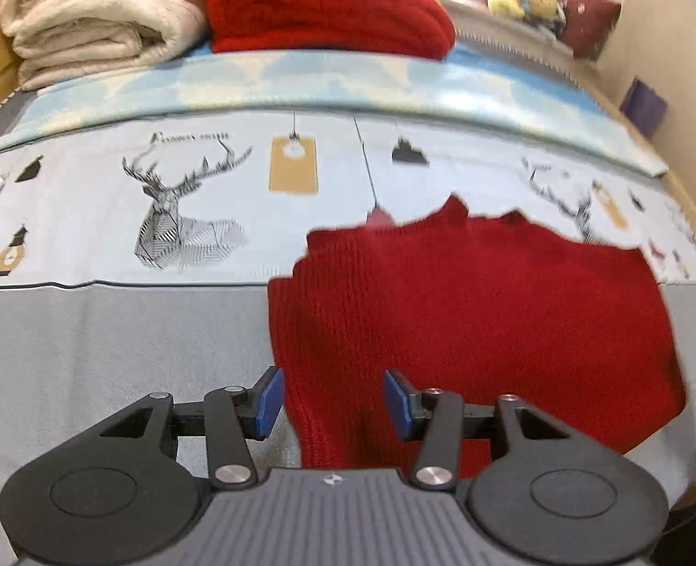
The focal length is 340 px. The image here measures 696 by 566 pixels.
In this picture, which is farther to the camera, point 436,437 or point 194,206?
point 194,206

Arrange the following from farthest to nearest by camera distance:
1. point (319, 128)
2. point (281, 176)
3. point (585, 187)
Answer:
point (585, 187), point (319, 128), point (281, 176)

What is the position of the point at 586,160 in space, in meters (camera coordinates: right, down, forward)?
(0.546, -0.281, 0.610)

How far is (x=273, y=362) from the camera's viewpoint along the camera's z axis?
0.274 meters

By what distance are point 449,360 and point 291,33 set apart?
0.713 meters

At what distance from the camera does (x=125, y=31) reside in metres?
0.465

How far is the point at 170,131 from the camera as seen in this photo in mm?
425

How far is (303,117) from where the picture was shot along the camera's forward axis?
0.481 meters

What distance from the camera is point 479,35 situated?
1.006 meters

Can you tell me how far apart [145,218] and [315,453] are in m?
0.301

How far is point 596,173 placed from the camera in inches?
23.23

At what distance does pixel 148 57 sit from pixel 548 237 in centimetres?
80.8

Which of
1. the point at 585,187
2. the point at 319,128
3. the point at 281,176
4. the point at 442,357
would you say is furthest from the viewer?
the point at 585,187

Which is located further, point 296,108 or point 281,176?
point 296,108

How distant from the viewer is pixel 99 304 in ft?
0.883

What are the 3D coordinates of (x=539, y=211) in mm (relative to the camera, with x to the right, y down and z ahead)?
(289, -108, 454)

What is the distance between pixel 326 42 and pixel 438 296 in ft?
2.096

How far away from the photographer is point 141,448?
5.9 centimetres

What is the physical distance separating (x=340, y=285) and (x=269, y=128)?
11.72 inches

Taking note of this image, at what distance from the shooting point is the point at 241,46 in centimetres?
59.4

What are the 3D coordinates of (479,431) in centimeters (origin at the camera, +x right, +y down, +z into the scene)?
(3.9, 4.4, 9.0)

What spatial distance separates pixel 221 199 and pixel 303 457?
0.932 ft

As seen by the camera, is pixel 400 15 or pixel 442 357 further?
pixel 400 15
